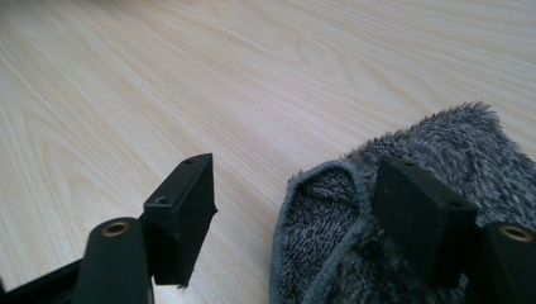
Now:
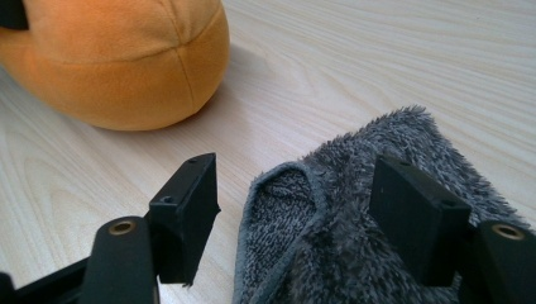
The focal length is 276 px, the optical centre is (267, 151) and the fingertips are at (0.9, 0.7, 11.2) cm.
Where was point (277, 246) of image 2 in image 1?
[316, 253]
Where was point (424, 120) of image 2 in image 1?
[489, 120]
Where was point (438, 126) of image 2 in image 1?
[503, 126]
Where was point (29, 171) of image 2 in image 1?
[48, 157]
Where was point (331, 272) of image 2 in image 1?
[387, 292]
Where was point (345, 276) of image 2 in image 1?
[406, 299]
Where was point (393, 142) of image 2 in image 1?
[453, 143]
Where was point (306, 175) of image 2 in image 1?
[352, 176]
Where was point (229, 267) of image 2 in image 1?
[262, 274]
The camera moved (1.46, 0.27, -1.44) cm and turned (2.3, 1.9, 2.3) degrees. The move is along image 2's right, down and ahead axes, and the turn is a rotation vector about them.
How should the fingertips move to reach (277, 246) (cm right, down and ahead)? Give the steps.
Match in image 1: (316, 253)
Lens distortion: small
Without the rotation = (316, 253) rotated by (-2.3, -1.9, -2.3) degrees = (312, 263)
Disparity in x = 312 − 277 = 35 px
Pixels from centre = 312 − 267 = 45 px
Depth = (focal length × move right − pixels from centre × move ahead) ÷ disparity = (276 × 1.46 − 45 × (-1.44)) ÷ 35 = (402.96 − (-64.8)) ÷ 35 = 467.76 ÷ 35 = 13.4 cm
Right of the camera = (x − centre x) × depth ÷ focal length = (277 − 267) × 13.4 ÷ 276 = 0.5 cm
Down from the camera = (y − centre y) × depth ÷ focal length = (246 − 151) × 13.4 ÷ 276 = 4.6 cm
From the fingertips = (right, down, depth) − fingertips = (0.5, 4.6, 13.4) − (0.9, 0.7, 11.2) = (-0.4, 3.9, 2.2) cm
Between the fingers? no
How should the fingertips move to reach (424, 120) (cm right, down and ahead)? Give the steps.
Match in image 1: (489, 120)
Lens distortion: small
Without the rotation = (489, 120) rotated by (-2.3, -1.9, -2.3) degrees = (472, 123)
Disparity in x = 472 − 424 = 48 px
Pixels from centre = 472 − 267 = 205 px
Depth = (focal length × move right − pixels from centre × move ahead) ÷ disparity = (276 × 1.46 − 205 × (-1.44)) ÷ 48 = (402.96 − (-295.2)) ÷ 48 = 698.16 ÷ 48 = 14.5 cm
Right of the camera = (x − centre x) × depth ÷ focal length = (424 − 267) × 14.5 ÷ 276 = 8.2 cm
Down from the camera = (y − centre y) × depth ÷ focal length = (120 − 151) × 14.5 ÷ 276 = -1.6 cm
From the fingertips = (right, down, depth) − fingertips = (8.2, -1.6, 14.5) − (0.9, 0.7, 11.2) = (7.3, -2.3, 3.3) cm
Between the fingers? no
